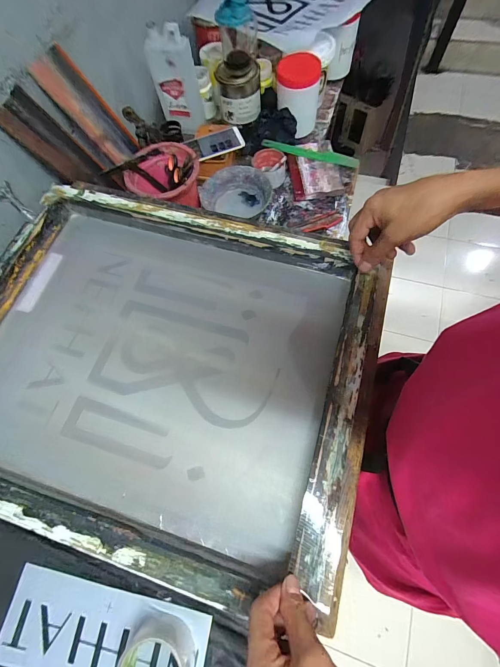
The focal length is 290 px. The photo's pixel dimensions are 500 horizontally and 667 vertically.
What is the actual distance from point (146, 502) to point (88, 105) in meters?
0.759

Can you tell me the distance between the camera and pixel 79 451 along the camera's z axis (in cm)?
38.2

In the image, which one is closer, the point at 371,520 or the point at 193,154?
the point at 371,520

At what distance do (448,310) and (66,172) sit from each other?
1566 mm

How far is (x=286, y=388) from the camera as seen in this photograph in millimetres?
403

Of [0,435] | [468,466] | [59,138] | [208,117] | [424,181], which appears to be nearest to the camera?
[468,466]

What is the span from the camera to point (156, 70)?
692mm

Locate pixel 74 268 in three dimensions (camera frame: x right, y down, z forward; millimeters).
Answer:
(-287, -107, 480)

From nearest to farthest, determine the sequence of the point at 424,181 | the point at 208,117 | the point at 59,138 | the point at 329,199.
the point at 424,181
the point at 59,138
the point at 329,199
the point at 208,117

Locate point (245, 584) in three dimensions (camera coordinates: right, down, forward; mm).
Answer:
(-5, 252, 294)

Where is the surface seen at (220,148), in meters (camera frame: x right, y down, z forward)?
(-0.074, -0.456, 0.722)

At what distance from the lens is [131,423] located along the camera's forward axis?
0.393 metres

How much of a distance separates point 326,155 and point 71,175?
1.884 feet

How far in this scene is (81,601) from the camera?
0.434 metres

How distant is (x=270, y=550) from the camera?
0.335 m

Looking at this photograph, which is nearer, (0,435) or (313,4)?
(0,435)

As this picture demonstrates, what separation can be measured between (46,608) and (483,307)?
1.794m

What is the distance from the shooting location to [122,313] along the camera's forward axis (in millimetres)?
459

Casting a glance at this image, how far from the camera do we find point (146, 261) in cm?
49.0

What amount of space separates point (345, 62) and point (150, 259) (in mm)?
809

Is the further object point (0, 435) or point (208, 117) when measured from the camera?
point (208, 117)

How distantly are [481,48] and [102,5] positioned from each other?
212.8 cm

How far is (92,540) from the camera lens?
0.310 metres
